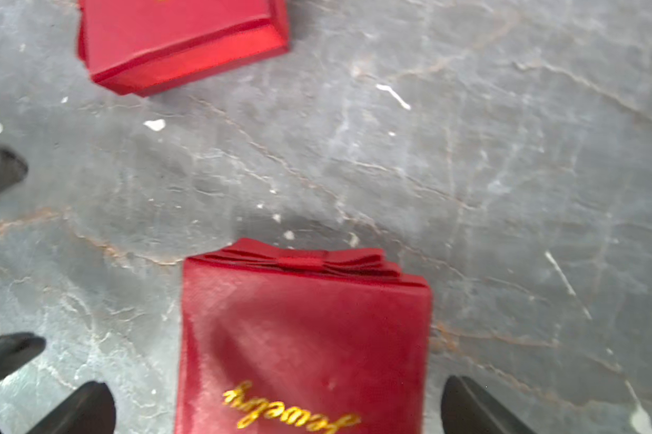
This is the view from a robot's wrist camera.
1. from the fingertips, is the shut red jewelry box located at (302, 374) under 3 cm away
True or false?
true
